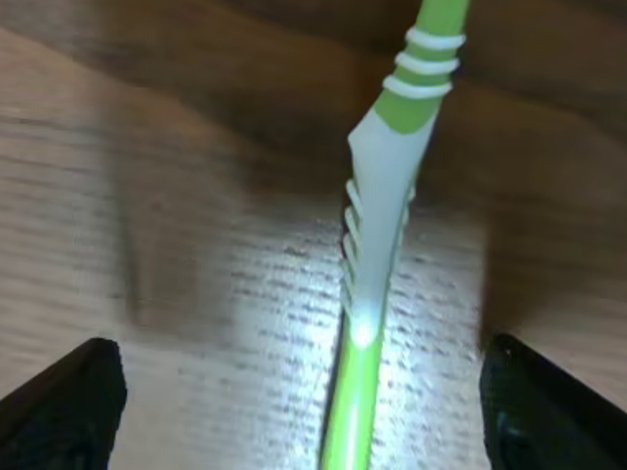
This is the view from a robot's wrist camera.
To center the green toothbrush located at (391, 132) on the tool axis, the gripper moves 2 centimeters right and 4 centimeters up.
